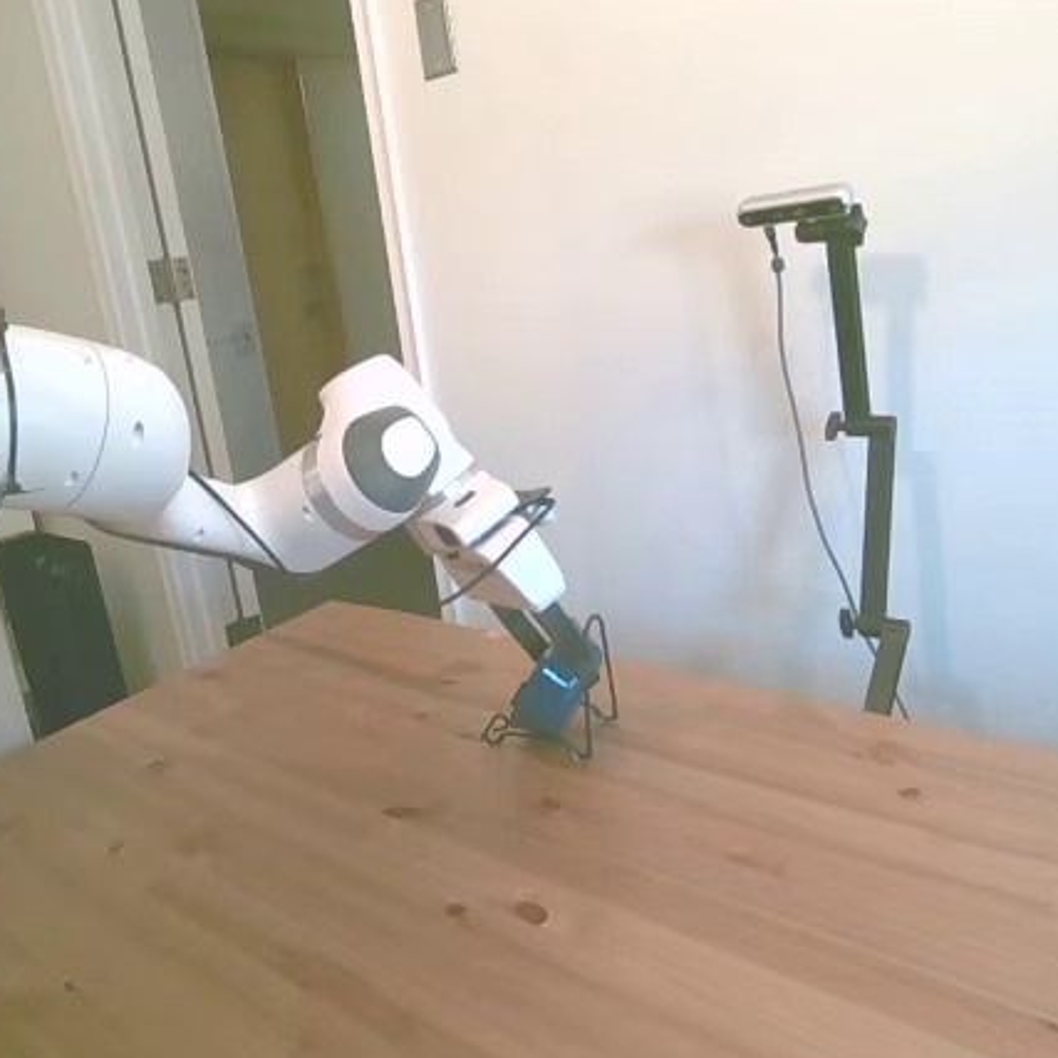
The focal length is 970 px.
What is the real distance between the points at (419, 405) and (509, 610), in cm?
22.9
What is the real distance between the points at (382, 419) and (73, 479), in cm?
26.8
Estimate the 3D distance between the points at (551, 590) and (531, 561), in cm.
3.0
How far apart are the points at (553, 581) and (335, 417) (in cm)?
22.4
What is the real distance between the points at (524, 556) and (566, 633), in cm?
9.7
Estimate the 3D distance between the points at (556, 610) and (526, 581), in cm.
6.4
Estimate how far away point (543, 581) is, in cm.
80.3
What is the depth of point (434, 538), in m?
0.844
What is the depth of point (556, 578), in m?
0.807
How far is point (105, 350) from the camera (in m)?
0.586
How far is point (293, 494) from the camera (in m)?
0.776
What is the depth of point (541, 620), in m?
0.843
